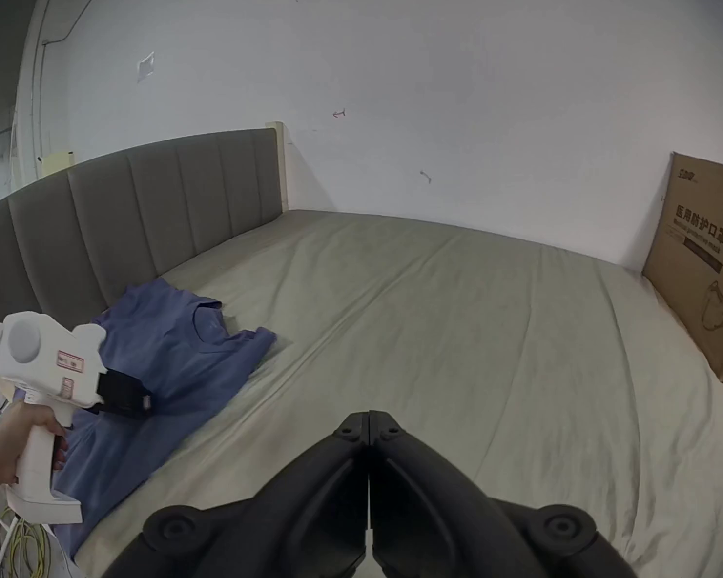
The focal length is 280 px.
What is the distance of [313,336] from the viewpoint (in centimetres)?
42.2

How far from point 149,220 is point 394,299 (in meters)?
0.644

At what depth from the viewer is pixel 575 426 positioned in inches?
10.03

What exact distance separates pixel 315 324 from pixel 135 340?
347 mm

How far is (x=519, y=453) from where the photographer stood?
0.787ft

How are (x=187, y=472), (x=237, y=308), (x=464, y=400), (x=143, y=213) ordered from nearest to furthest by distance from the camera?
(x=187, y=472), (x=464, y=400), (x=237, y=308), (x=143, y=213)

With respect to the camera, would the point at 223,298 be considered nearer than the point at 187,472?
No

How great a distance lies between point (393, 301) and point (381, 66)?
2.761ft

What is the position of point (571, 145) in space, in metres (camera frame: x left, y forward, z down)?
(-0.682, 0.657, -0.483)

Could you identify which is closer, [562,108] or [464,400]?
[464,400]

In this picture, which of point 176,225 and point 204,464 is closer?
point 204,464

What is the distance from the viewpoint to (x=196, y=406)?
0.295 metres

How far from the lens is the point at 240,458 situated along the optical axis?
242 mm

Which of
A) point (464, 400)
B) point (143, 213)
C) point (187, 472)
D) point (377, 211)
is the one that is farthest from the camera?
point (377, 211)

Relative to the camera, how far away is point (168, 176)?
0.590 meters

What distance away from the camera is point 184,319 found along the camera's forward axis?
1.404 feet

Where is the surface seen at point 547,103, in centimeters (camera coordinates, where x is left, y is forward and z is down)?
(-58.8, 62.8, -60.5)

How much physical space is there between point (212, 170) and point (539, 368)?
950 mm

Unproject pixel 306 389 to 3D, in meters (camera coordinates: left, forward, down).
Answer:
(0.070, 0.332, 0.128)

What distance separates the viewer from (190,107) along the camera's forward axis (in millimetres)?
1075

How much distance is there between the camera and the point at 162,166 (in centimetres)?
56.4

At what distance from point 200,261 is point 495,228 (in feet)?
3.150

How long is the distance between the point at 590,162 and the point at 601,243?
11.76 inches
